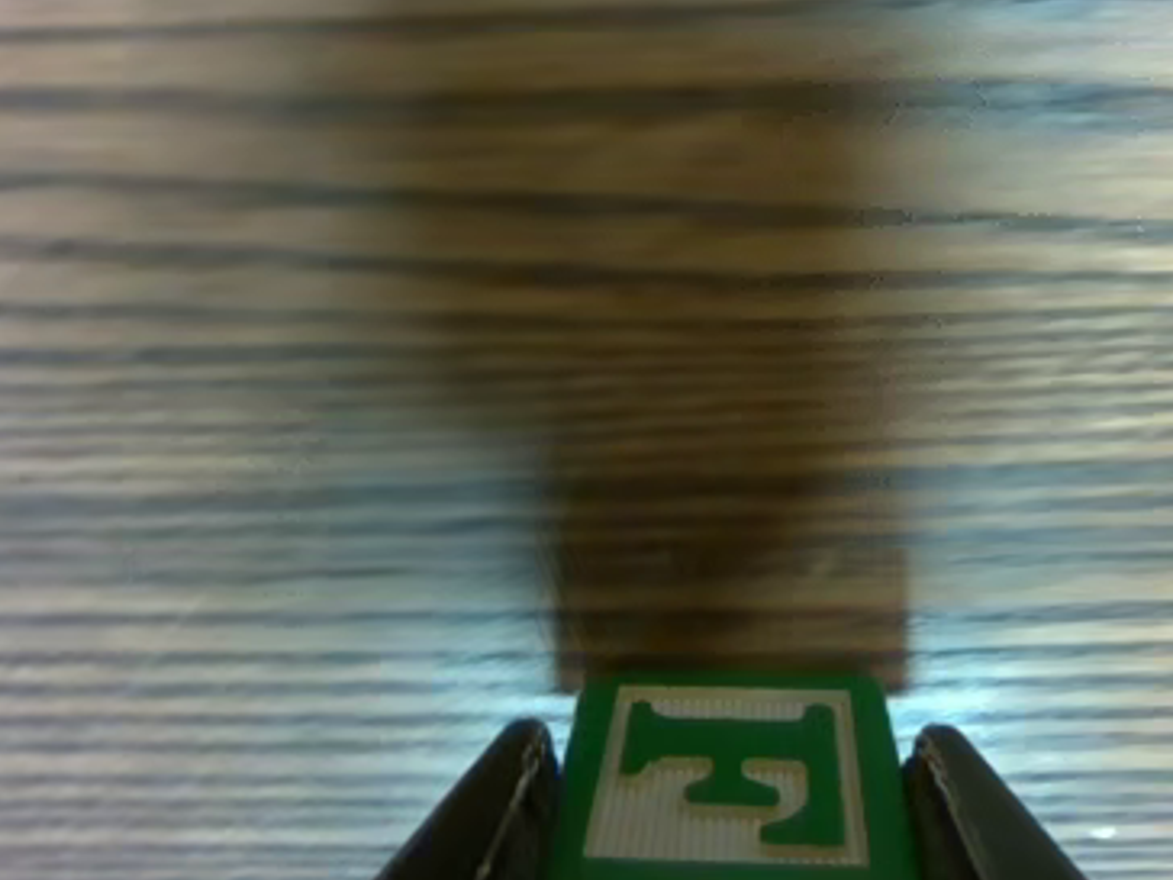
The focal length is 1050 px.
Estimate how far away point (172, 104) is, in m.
0.087
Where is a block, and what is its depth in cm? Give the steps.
Location: (729, 862)
Edges: (559, 830), (907, 830)
Size in the image = 907 - 559 = 348 px
Physical size ~ 2.8 cm
Depth = focal length * physical size / size in the image = 1050 * 2.8 / 348 = 8.4 cm
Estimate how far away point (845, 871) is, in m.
0.079
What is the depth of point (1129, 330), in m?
0.094
